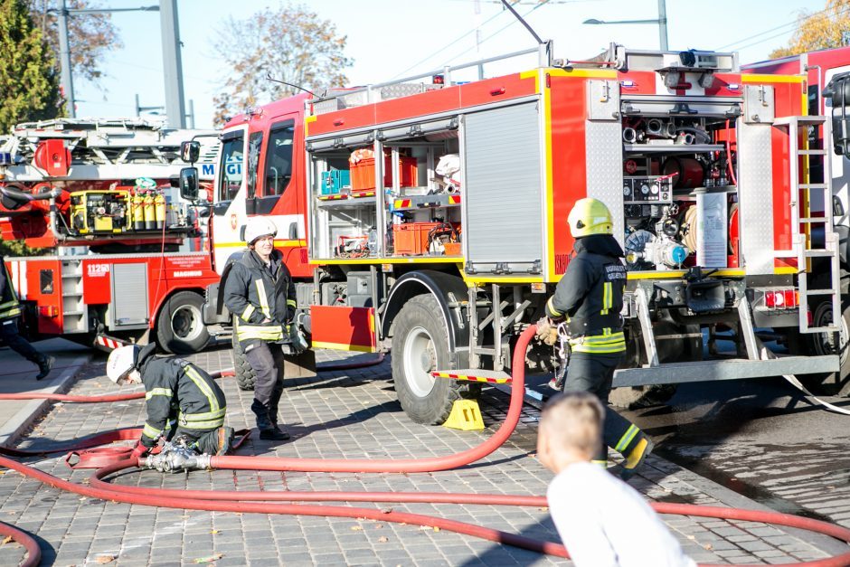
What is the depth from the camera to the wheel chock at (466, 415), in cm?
886.7
